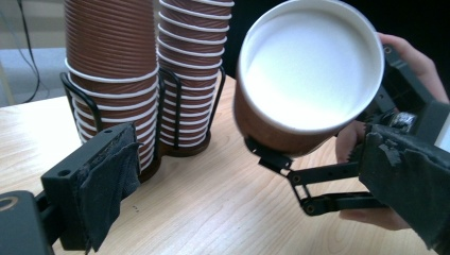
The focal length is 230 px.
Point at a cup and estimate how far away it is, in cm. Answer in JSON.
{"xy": [311, 62], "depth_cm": 11.6}
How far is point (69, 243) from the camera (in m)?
0.066
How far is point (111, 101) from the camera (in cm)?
22.0
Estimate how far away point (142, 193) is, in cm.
28.5
